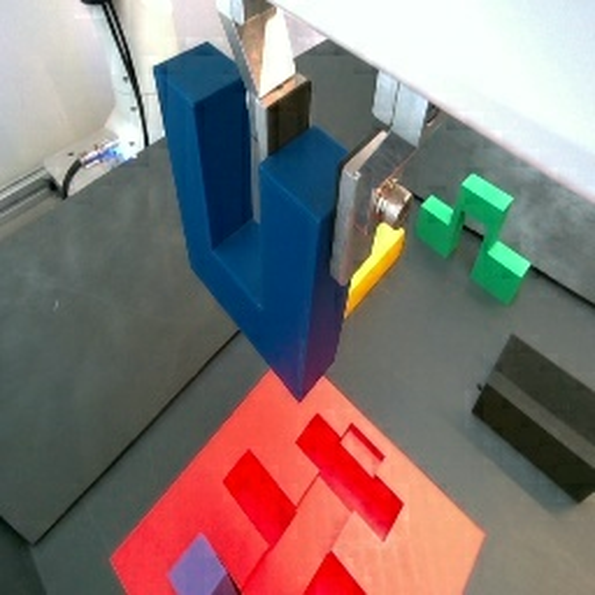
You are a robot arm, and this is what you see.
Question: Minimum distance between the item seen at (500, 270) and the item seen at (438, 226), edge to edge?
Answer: 35 millimeters

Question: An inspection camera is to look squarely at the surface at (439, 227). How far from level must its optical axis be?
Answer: 0 deg

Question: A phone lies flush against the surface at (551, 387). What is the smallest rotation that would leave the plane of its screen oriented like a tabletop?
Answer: 48 deg

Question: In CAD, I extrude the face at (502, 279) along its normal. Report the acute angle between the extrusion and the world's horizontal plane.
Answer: 0 deg

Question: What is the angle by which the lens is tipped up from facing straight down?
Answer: 42 deg

